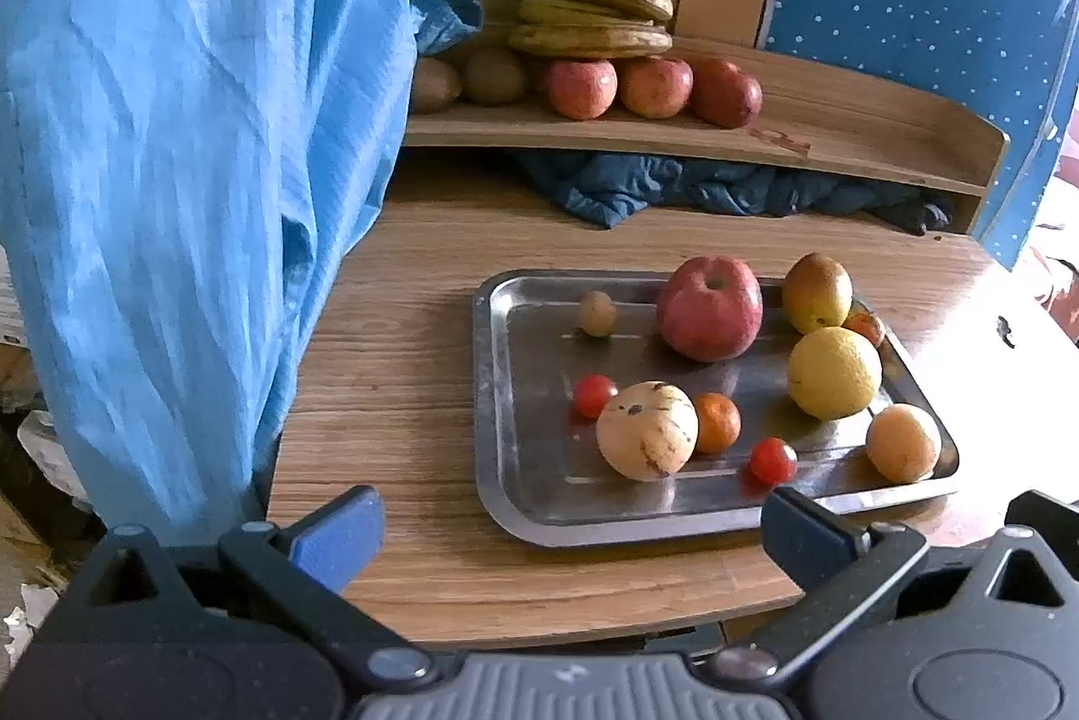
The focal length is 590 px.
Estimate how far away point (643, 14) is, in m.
0.448
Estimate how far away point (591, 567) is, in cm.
25.6
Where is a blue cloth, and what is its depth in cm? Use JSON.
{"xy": [201, 44], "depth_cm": 20.0}
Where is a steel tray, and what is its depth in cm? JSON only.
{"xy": [547, 484], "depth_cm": 28.8}
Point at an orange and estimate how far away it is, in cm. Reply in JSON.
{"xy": [719, 415], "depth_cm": 30.4}
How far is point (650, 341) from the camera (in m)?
0.378
